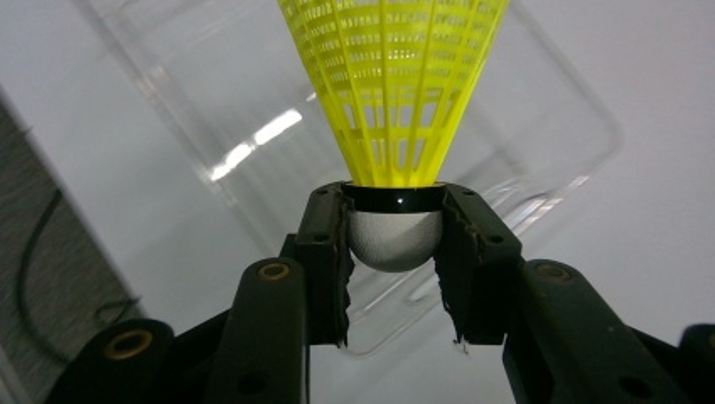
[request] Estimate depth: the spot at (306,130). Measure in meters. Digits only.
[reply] 0.233
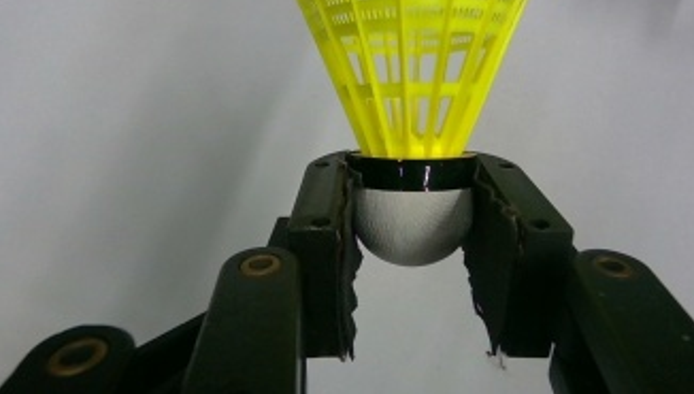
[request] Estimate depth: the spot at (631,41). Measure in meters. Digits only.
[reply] 0.275
